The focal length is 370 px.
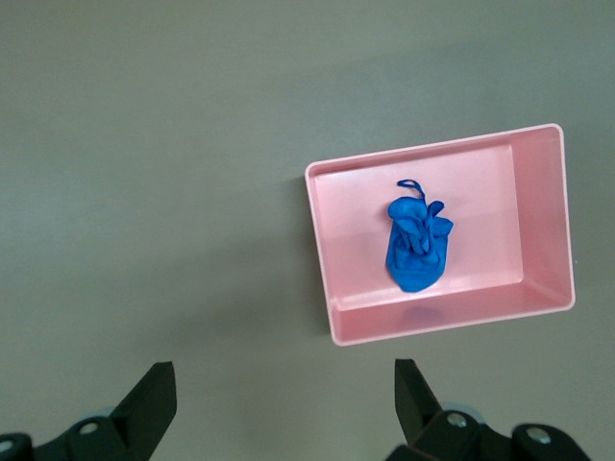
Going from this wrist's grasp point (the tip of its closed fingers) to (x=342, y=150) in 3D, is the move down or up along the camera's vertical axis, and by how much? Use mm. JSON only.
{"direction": "up", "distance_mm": 180}

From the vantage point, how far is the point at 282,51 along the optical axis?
526 millimetres

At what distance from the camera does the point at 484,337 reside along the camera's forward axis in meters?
0.586

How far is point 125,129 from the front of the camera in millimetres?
543

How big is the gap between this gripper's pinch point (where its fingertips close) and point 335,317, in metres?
0.394

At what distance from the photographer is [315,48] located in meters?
0.526

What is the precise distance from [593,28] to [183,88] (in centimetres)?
58.7

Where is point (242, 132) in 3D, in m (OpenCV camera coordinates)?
(-0.098, -0.146, 0.543)

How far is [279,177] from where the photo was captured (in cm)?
55.2

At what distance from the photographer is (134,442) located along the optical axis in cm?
11.4

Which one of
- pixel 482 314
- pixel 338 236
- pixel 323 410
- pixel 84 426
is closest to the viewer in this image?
pixel 84 426

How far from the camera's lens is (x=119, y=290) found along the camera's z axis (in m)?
0.578

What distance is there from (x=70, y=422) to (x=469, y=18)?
34.61 inches

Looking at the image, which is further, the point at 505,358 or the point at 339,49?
the point at 505,358

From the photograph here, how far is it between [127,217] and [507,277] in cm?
59.2

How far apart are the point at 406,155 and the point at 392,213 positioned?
87 millimetres

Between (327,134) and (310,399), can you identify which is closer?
(327,134)

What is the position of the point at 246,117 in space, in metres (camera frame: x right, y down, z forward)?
(-0.092, -0.166, 0.540)

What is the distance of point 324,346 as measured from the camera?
1.933 feet

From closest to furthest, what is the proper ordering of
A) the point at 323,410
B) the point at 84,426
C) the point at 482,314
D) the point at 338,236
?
the point at 84,426, the point at 482,314, the point at 338,236, the point at 323,410

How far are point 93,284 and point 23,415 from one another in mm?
260

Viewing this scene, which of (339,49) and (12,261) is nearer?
(339,49)

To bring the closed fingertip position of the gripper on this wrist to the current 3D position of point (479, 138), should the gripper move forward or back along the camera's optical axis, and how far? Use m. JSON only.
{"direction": "forward", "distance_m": 0.297}

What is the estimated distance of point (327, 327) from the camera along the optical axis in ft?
1.921

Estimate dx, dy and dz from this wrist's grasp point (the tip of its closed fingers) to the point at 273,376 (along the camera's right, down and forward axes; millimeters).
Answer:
(-48, 172, 433)

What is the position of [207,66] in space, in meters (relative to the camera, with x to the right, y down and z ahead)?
(-0.147, -0.237, 0.530)

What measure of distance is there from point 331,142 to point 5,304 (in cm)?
57.0
